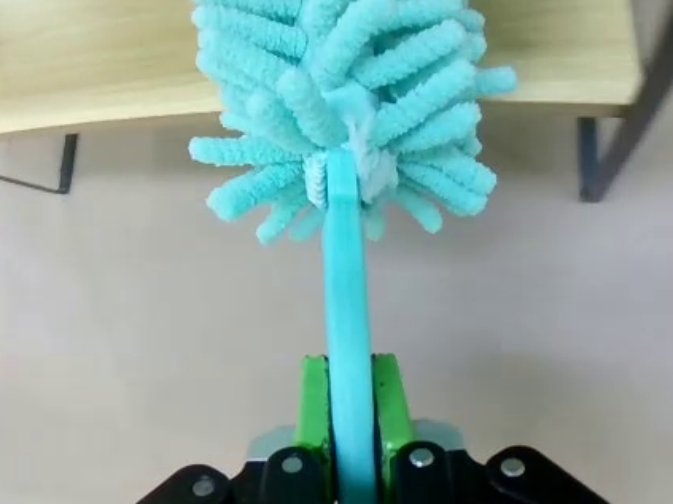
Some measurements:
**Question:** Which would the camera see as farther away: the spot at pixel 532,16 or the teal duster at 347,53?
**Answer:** The spot at pixel 532,16 sits farther back.

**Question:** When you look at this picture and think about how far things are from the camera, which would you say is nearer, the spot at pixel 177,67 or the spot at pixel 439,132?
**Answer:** The spot at pixel 439,132, by the look of it.

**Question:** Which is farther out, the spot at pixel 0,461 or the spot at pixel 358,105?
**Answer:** The more distant is the spot at pixel 0,461.

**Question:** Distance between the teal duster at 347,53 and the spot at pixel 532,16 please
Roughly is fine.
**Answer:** My estimate is 3 inches.

